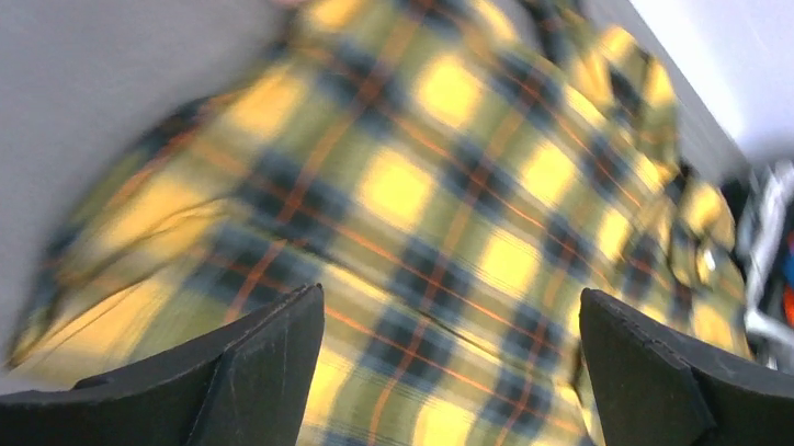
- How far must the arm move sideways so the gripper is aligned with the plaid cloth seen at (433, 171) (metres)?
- About 0.018 metres left, I think.
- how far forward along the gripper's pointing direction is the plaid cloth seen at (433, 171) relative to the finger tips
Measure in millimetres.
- About 214 millimetres.
